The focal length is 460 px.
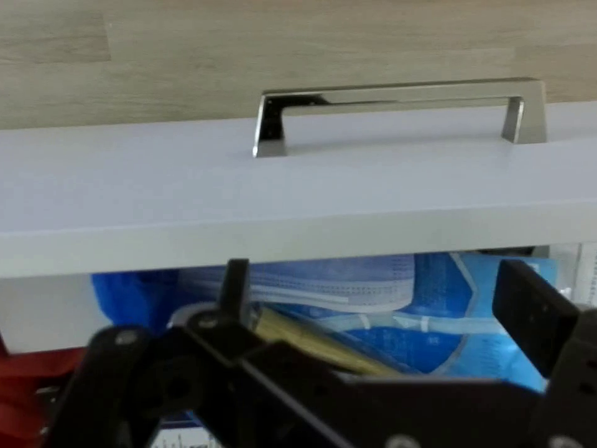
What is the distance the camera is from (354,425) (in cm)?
7.3

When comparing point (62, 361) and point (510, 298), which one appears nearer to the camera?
point (510, 298)

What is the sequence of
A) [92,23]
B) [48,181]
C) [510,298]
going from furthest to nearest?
[92,23], [48,181], [510,298]

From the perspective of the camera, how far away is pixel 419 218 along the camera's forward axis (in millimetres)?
170

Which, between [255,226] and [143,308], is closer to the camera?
[255,226]

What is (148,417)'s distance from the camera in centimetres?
10.9

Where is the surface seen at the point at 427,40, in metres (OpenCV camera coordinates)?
(0.271, -0.386, 0.970)

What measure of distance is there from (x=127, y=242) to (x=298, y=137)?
4.96 inches

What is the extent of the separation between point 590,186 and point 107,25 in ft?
3.111

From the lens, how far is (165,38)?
919 mm

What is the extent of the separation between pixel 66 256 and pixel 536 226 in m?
0.174

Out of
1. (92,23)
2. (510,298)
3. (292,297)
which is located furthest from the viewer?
(92,23)

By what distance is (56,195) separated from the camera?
0.621 ft

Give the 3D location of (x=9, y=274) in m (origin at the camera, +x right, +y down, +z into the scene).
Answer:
(-0.105, 0.018, 0.163)

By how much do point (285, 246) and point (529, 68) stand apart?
1048 millimetres

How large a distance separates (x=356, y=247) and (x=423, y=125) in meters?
0.135

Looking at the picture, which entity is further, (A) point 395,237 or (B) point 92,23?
(B) point 92,23

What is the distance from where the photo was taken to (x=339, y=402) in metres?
0.080

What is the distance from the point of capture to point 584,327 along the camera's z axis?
11.4 centimetres

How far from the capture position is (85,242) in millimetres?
162

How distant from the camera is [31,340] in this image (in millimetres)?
262

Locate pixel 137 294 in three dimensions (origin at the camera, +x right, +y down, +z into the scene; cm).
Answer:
(-9.2, 4.0, 25.9)

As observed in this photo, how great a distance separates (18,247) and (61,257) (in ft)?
0.048
